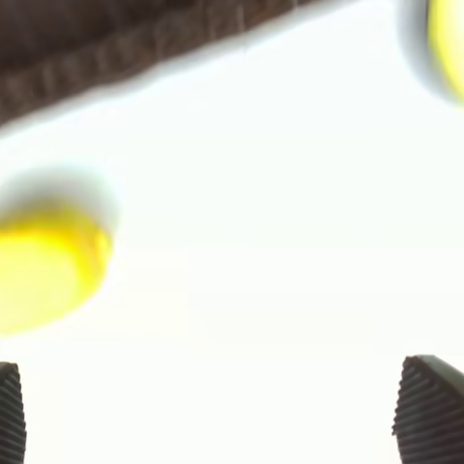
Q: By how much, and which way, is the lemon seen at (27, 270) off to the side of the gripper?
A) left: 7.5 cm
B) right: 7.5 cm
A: A)
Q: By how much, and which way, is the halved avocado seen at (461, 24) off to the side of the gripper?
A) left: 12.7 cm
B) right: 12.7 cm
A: B)
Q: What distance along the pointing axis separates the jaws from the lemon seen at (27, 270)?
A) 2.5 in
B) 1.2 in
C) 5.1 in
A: C)
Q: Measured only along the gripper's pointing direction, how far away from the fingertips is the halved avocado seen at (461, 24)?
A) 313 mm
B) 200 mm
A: B)
